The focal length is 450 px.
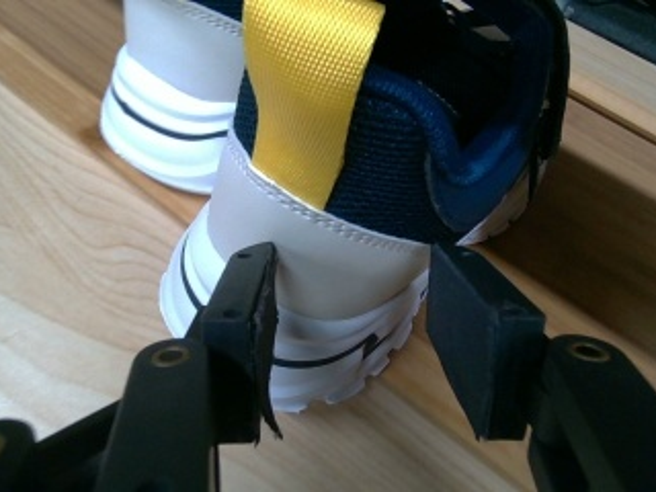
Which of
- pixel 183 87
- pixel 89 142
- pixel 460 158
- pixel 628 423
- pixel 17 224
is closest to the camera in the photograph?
pixel 628 423

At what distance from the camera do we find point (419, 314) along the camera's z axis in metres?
0.181

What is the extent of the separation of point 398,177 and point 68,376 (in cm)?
13.1

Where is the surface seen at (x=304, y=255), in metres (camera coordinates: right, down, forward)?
(-0.007, 0.003, 0.122)

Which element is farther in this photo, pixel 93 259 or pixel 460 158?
pixel 93 259

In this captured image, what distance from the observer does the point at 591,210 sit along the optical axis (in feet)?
0.733

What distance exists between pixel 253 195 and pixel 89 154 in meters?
0.124

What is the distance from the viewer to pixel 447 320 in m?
0.090

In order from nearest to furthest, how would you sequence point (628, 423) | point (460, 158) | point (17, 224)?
1. point (628, 423)
2. point (460, 158)
3. point (17, 224)

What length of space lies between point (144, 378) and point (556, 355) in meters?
0.060

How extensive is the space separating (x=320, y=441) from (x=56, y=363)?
97 millimetres

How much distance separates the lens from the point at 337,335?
0.137m

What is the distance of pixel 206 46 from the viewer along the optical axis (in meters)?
0.147

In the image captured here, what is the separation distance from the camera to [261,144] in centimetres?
11.1

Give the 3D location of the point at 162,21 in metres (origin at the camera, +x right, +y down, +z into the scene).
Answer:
(-0.054, -0.073, 0.144)

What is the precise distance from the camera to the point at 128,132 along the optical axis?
0.168 metres

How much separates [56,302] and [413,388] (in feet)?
0.450

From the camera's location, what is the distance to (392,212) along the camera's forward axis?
0.370 ft

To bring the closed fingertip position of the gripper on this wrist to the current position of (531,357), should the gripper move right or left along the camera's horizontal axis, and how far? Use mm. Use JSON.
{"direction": "right", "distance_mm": 27}

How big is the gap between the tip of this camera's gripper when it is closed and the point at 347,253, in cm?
0.9

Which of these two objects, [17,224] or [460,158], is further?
[17,224]

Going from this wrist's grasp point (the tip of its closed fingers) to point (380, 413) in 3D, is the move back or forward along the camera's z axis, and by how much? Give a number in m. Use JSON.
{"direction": "forward", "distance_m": 0.049}

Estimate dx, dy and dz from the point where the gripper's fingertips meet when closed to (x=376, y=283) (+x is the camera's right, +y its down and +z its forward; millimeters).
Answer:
(8, 4, 16)

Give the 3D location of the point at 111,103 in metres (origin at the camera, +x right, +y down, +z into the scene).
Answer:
(-0.084, -0.055, 0.170)

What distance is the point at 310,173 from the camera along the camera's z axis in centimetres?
10.8

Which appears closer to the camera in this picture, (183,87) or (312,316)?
(312,316)

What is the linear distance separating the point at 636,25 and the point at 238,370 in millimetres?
2088
